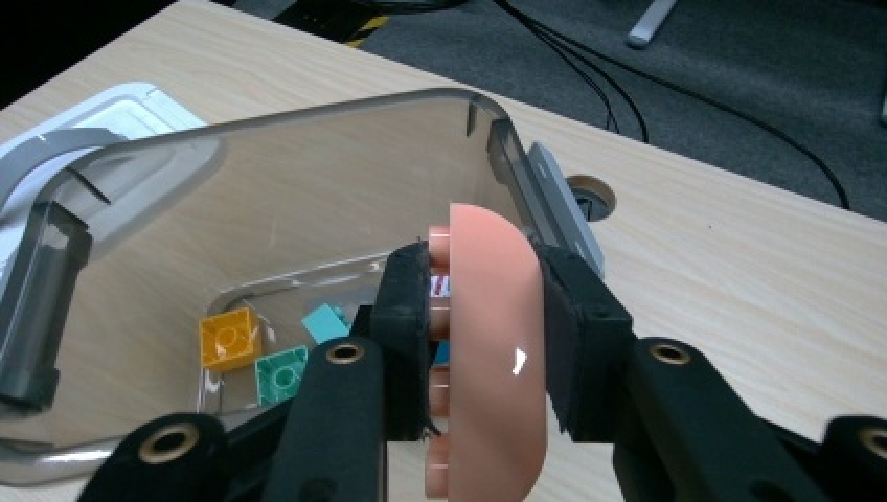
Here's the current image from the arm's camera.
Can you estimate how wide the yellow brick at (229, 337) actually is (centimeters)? I'd say 3.7 cm.
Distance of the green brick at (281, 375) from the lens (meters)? Roughly 0.277 m from the viewpoint.
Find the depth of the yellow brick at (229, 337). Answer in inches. The camera is 11.5 in from the yellow brick at (229, 337).
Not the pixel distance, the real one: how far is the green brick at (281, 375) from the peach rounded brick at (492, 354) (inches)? Best guess: 8.9 in.
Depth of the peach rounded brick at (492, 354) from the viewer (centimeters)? Looks like 8.6 cm.
